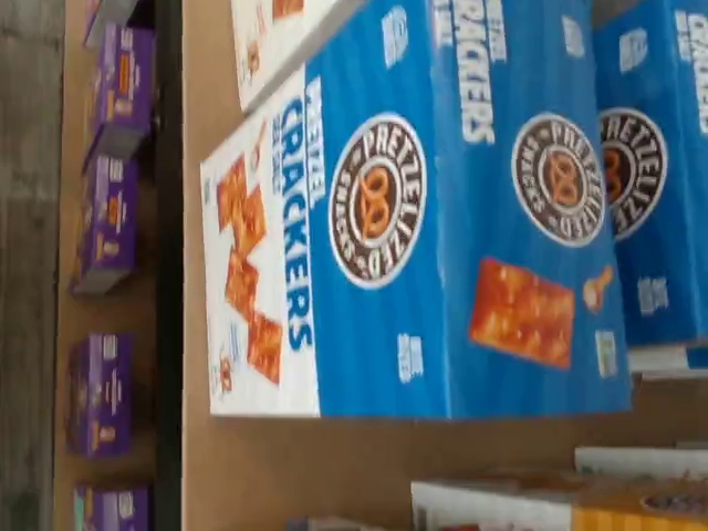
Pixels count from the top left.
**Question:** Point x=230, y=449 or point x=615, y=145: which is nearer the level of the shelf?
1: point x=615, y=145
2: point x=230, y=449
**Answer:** 2: point x=230, y=449

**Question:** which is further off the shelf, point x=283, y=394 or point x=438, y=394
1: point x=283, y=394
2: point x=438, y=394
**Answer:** 2: point x=438, y=394

